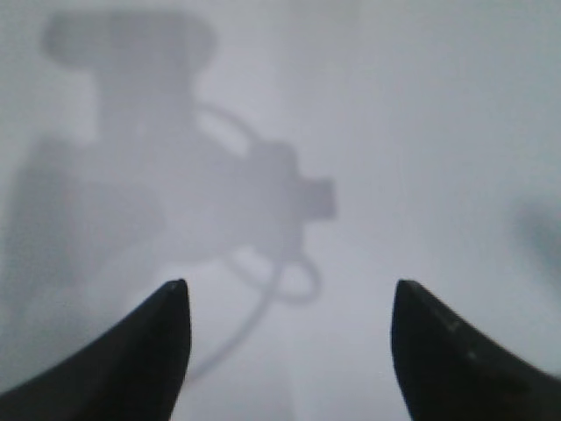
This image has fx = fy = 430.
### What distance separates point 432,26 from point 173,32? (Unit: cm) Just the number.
13.0

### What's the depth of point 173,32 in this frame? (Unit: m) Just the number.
0.217

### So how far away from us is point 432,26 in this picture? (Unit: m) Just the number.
0.218

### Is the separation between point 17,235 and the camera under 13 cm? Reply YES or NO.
NO.

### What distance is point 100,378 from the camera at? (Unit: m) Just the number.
0.070

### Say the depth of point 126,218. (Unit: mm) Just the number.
216

